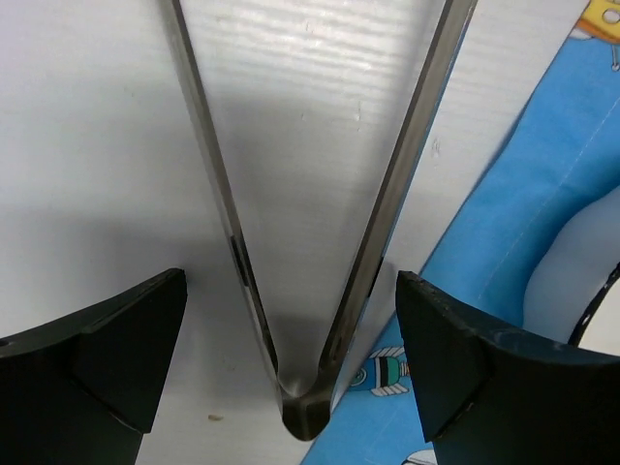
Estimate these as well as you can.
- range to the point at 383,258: 155 mm
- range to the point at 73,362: 80 mm
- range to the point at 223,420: 178 mm
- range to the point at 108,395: 93 mm
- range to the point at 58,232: 144 mm
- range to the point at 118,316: 99 mm
